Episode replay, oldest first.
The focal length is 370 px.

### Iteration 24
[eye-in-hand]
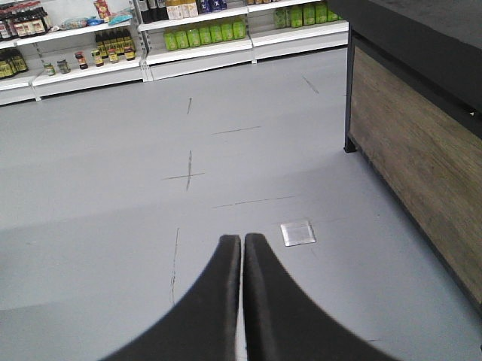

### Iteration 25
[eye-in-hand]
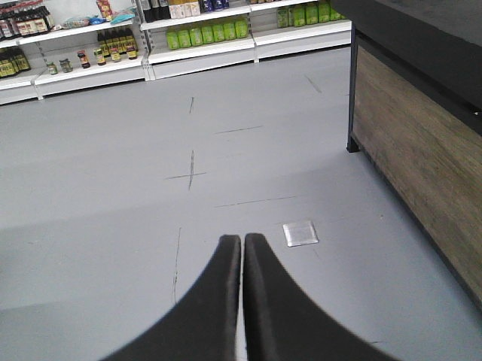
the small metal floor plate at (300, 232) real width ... 0.4 feet.
